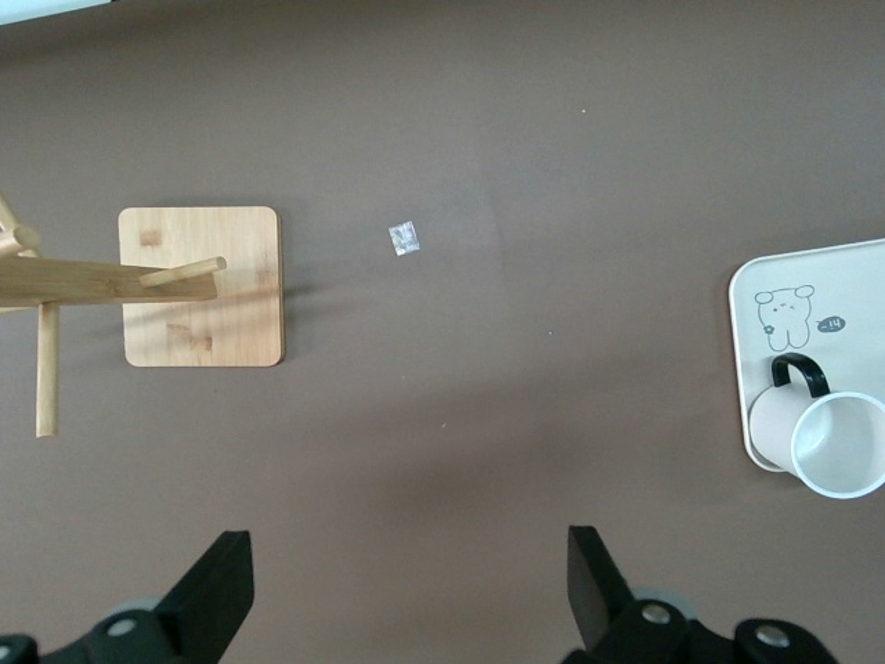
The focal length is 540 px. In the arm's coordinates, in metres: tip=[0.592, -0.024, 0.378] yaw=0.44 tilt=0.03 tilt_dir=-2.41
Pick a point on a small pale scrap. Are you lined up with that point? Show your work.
Small pale scrap: at (404, 235)
Where the gripper would land: (448, 363)
Gap right in the picture ≈ -0.041 m
Gap up in the picture ≈ 0.127 m
Picture right, in the arm's axes = (cos(yaw), sin(yaw)) = (cos(0.44), sin(0.44)) = (0.905, 0.426)
Picture up, in the arm's axes = (-sin(yaw), cos(yaw)) = (-0.426, 0.905)
Move = gap right × picture right + gap up × picture up = -0.041 × (0.905, 0.426) + 0.127 × (-0.426, 0.905) = (-0.091, 0.097) m
New position = tip + move = (0.592, -0.024) + (-0.091, 0.097) = (0.501, 0.073) m
Length of the move = √((-0.091)² + 0.097²) = 0.133 m
Lined up (within 0.02 m)? 0.133 ≥ 0.02, so no
